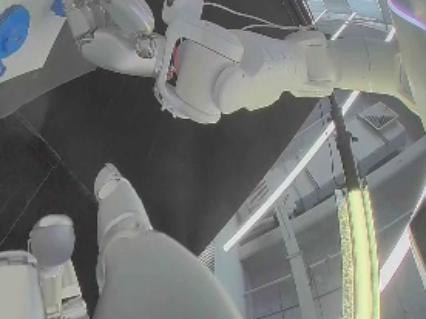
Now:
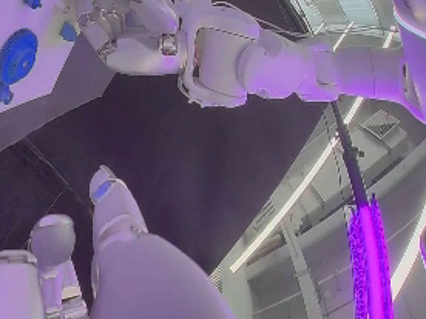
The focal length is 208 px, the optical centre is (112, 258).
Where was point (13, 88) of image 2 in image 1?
[5, 62]
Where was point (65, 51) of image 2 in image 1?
[57, 26]
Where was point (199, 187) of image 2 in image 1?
[192, 164]
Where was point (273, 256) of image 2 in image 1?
[266, 238]
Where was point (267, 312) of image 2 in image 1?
[259, 292]
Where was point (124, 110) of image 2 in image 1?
[117, 85]
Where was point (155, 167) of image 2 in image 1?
[148, 143]
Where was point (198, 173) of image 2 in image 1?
[191, 150]
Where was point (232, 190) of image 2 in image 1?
[225, 168]
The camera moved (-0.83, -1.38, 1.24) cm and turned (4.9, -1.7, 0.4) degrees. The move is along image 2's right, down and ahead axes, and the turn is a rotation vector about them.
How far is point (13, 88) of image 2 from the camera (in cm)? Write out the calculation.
In image 1: (5, 62)
Lens distortion: too large to triangulate
Depth ≈ 23.8 cm
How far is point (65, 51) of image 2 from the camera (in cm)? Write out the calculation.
In image 1: (57, 26)
Lens distortion: too large to triangulate
Depth ≈ 28.2 cm
